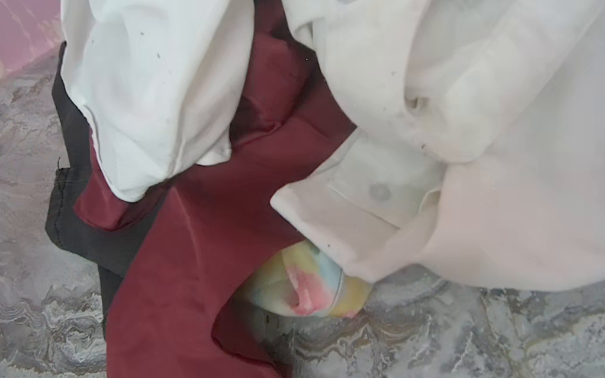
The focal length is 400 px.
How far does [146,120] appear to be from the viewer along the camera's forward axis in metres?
0.203

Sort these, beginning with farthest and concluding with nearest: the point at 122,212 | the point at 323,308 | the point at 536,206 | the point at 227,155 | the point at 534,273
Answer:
the point at 122,212
the point at 227,155
the point at 323,308
the point at 536,206
the point at 534,273

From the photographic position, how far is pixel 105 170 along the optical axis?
0.830 feet

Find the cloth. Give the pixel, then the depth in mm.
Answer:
[304, 288], 215 mm

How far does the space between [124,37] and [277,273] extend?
15.4cm

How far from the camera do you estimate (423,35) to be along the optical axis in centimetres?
18.7

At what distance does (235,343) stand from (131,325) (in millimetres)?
90

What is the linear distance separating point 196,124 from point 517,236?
160 millimetres

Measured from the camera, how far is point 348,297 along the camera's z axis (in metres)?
0.216

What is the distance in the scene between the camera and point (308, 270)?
0.218 m

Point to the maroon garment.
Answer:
[196, 340]

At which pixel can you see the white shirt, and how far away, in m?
(541, 63), 0.187 m

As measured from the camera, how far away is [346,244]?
0.186 meters

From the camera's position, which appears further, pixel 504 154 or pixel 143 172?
pixel 143 172

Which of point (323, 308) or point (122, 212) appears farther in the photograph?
point (122, 212)

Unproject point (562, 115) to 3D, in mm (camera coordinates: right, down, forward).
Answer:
(136, -36, 205)

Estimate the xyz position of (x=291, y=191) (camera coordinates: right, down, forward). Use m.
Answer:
(-0.006, 0.001, 0.212)

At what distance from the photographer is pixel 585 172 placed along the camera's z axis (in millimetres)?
193

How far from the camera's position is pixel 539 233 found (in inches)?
6.92

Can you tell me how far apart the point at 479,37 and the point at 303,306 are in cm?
15.4
